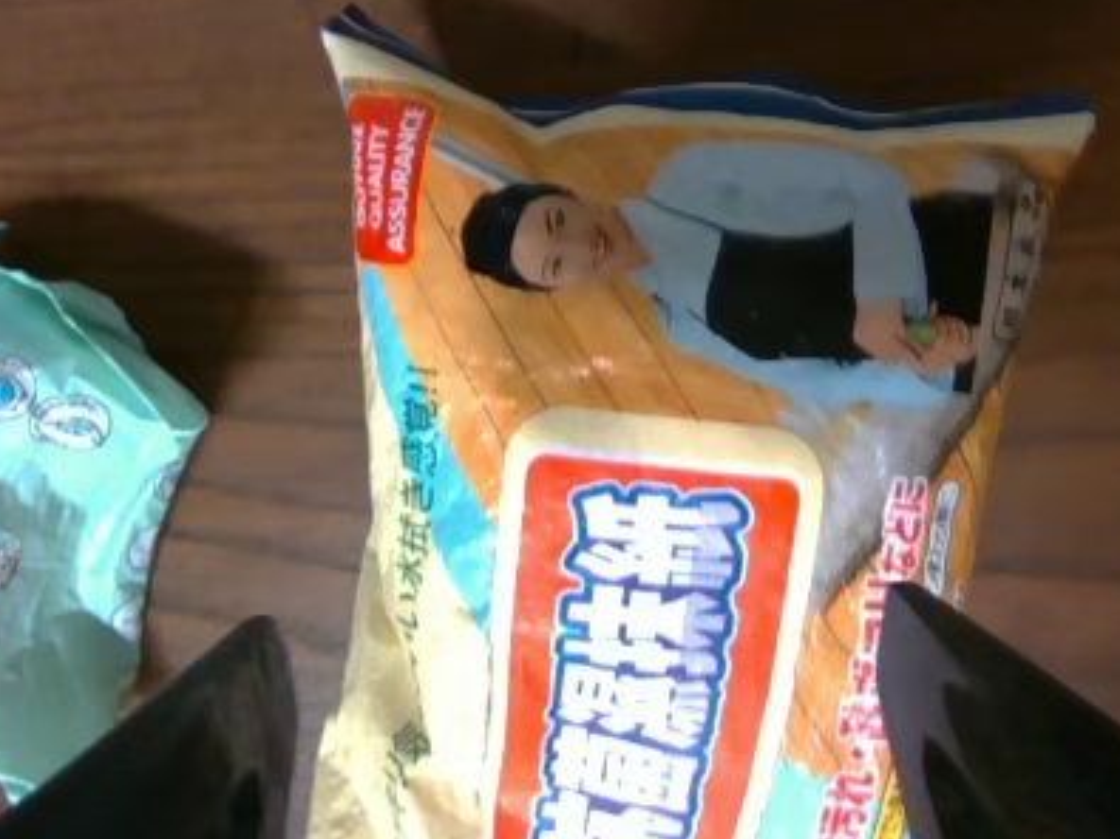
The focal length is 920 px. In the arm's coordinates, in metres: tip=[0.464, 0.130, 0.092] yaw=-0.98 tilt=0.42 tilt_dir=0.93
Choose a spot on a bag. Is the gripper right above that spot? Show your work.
Bag: pixel (701, 273)
Where the gripper would land: (601, 577)
Error right in the picture ≈ 0.013 m
Error up in the picture ≈ 0.045 m
Picture right, in the arm's axes = (cos(yaw), sin(yaw)) = (cos(-0.98), sin(-0.98)) = (0.557, -0.830)
Picture up, in the arm's axes = (-sin(yaw), cos(yaw)) = (0.830, 0.557)
Move = error right * picture right + error up * picture up = 0.013 * (0.557, -0.830) + 0.045 * (0.830, 0.557) = (0.045, 0.014) m
Target = tip + move = (0.464, 0.130) + (0.045, 0.014) = (0.509, 0.144) m
Distance to move = sqrt(0.045^2 + 0.014^2) = 0.047 m
Lined up (within 0.02 m)? 0.047 >= 0.02, so no
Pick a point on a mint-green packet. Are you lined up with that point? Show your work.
Mint-green packet: pixel (46, 426)
Where the gripper would land: (601, 577)
Error right in the picture ≈ -0.109 m
Error up in the picture ≈ 0.017 m
Picture right, in the arm's axes = (cos(yaw), sin(yaw)) = (cos(-0.98), sin(-0.98)) = (0.557, -0.830)
Picture up, in the arm's axes = (-sin(yaw), cos(yaw)) = (0.830, 0.557)
Move = error right * picture right + error up * picture up = -0.109 * (0.557, -0.830) + 0.017 * (0.830, 0.557) = (-0.047, 0.100) m
Target = tip + move = (0.464, 0.130) + (-0.047, 0.100) = (0.417, 0.230) m
Distance to move = sqrt((-0.047)^2 + 0.100^2) = 0.110 m
Lined up (within 0.02 m)? 0.110 >= 0.02, so no
